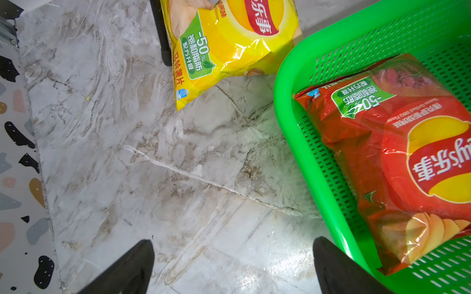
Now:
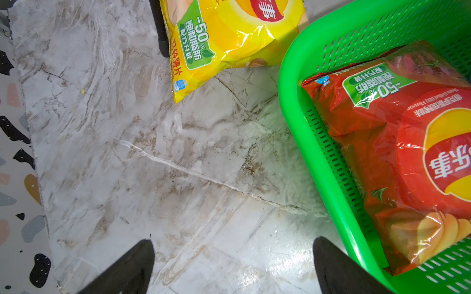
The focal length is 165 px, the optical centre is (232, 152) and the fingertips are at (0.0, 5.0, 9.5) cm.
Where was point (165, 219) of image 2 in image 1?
[167, 221]
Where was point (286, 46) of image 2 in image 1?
[282, 58]
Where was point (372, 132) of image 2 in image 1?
[360, 139]
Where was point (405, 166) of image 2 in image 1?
[391, 170]
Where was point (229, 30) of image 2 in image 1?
[228, 43]
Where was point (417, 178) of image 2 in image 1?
[402, 181]
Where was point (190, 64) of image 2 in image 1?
[192, 75]
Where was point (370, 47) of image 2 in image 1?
[359, 59]
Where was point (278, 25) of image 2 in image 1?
[274, 38]
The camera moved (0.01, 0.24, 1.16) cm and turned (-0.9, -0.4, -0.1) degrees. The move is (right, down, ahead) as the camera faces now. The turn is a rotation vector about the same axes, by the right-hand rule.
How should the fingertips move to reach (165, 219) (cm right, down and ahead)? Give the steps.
Same point in image 1: (167, 221)
Lens distortion: small
Without the rotation = (167, 221) rotated by (0.9, 0.4, 0.1) degrees = (169, 218)
Disparity in x = 169 - 165 = 4 px, too small to triangulate
Estimated depth ≈ 23.7 cm
Right of the camera ≈ -9.6 cm
Down from the camera ≈ 8.9 cm
Offset = (right, down, depth) - fingertips = (-9.6, 8.9, 23.7) - (0.0, 5.0, 9.5) = (-9.6, 3.9, 14.2) cm
Would the fingertips close on that exact spot? no
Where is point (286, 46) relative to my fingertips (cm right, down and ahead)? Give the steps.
Same point in image 1: (282, 58)
Lens distortion: small
Without the rotation = (282, 58) rotated by (0.9, 0.4, 0.1) degrees = (284, 54)
Disparity in y = 54 - 46 = 8 px, too small to triangulate
Estimated depth ≈ 20.2 cm
Right of the camera ≈ 6.7 cm
Down from the camera ≈ -12.3 cm
Offset = (right, down, depth) - fingertips = (6.7, -12.3, 20.2) - (0.0, 5.0, 9.5) = (6.7, -17.3, 10.7) cm
Would the fingertips close on that exact spot? no
